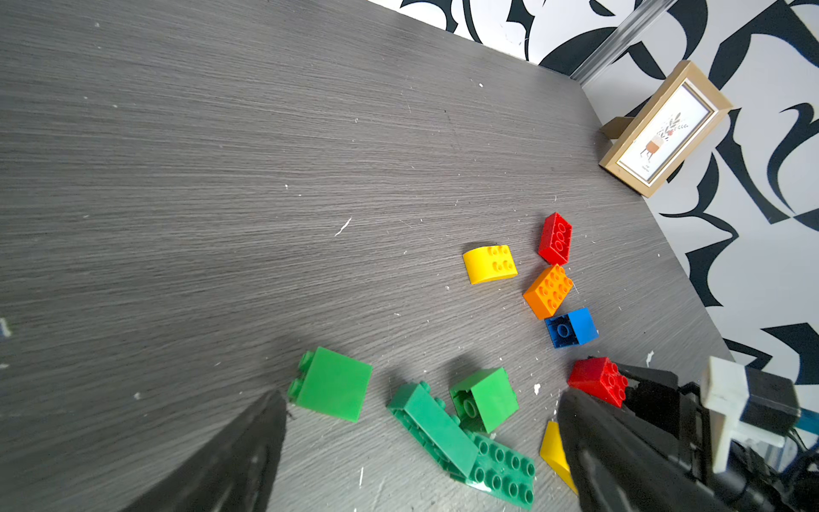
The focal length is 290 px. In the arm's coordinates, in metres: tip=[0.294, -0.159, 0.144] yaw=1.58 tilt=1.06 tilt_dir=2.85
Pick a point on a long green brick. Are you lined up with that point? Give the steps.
Long green brick: pixel (416, 409)
Where the gripper would land, going straight down: (340, 414)
Offset right in the picture ≈ 0.051 m
Offset up in the picture ≈ 0.003 m
Picture right, in the arm's axes = (cos(yaw), sin(yaw)) = (cos(1.58), sin(1.58)) = (-0.009, 1.000)
Picture up, in the arm's axes = (-sin(yaw), cos(yaw)) = (-1.000, -0.009)
Move = offset right × picture right + offset up × picture up = 0.051 × (-0.009, 1.000) + 0.003 × (-1.000, -0.009) = (-0.003, 0.051) m
Goal = tip + move = (0.294, -0.159) + (-0.003, 0.051) = (0.291, -0.108) m
Length of the move = √((-0.003)² + 0.051²) = 0.051 m
Lined up (within 0.02 m)? 0.051 ≥ 0.02, so no
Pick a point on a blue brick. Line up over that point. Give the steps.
Blue brick: pixel (573, 329)
Where the gripper would land, going straight down: (340, 414)
Offset right in the picture ≈ 0.239 m
Offset up in the picture ≈ 0.075 m
Picture right, in the arm's axes = (cos(yaw), sin(yaw)) = (cos(1.58), sin(1.58)) = (-0.009, 1.000)
Picture up, in the arm's axes = (-sin(yaw), cos(yaw)) = (-1.000, -0.009)
Move = offset right × picture right + offset up × picture up = 0.239 × (-0.009, 1.000) + 0.075 × (-1.000, -0.009) = (-0.077, 0.238) m
Goal = tip + move = (0.294, -0.159) + (-0.077, 0.238) = (0.217, 0.079) m
Length of the move = √((-0.077)² + 0.238²) = 0.250 m
Lined up before the move (within 0.02 m)? 0.250 ≥ 0.02, so no
